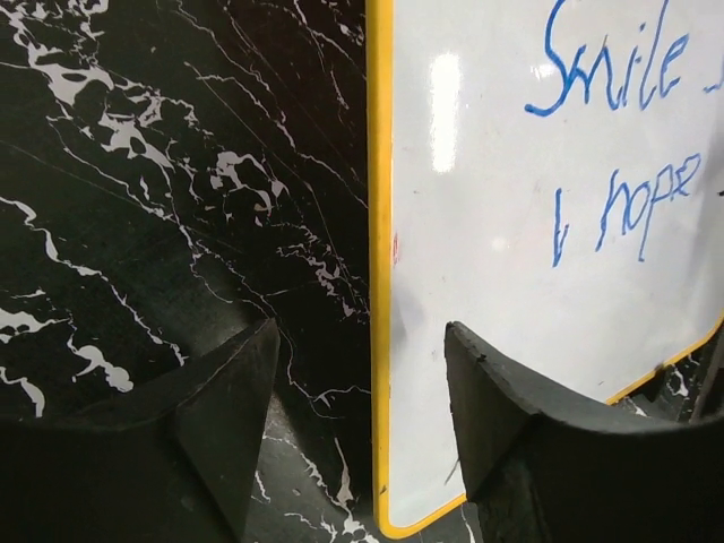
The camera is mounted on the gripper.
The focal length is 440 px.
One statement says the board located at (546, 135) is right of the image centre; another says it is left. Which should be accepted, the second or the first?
the first
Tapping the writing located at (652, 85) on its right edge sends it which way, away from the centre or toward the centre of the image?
toward the centre
